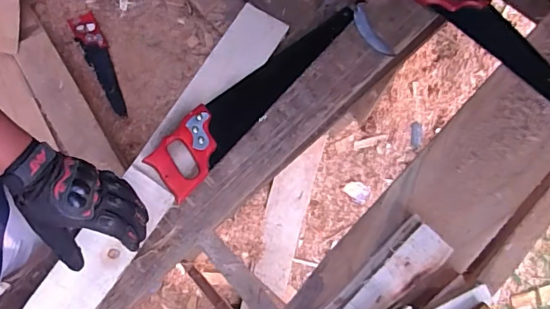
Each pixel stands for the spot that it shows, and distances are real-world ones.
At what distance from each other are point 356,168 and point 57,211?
1.145 metres

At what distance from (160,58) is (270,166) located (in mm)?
863

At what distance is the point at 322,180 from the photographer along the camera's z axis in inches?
59.33

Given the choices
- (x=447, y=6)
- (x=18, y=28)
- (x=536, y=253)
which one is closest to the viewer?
(x=447, y=6)

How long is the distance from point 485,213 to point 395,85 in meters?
0.833

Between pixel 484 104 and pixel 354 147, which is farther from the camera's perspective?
pixel 354 147

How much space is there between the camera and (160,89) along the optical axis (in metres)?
1.448

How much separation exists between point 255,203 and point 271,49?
2.242ft

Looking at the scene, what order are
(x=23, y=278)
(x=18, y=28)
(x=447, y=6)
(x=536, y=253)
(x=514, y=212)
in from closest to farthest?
(x=23, y=278), (x=514, y=212), (x=447, y=6), (x=18, y=28), (x=536, y=253)

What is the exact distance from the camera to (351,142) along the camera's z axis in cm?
151.6

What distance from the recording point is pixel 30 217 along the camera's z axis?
0.508 metres

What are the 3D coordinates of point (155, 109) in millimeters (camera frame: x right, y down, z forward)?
(-379, -142, 1430)

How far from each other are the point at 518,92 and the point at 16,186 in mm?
787

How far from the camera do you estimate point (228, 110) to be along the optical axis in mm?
766

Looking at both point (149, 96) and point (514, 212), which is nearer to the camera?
point (514, 212)

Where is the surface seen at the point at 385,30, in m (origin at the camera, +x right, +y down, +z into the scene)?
(0.189, -0.216, 0.854)

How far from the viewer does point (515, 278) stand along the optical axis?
1903mm

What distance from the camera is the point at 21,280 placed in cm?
66.1

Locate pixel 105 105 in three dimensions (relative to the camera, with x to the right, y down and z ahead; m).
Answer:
(-0.536, -0.155, 1.409)

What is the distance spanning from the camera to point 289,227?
143.4 centimetres

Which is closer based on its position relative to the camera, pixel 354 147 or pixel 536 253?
pixel 354 147

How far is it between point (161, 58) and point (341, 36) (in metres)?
0.792

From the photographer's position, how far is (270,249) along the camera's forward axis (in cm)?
143.2
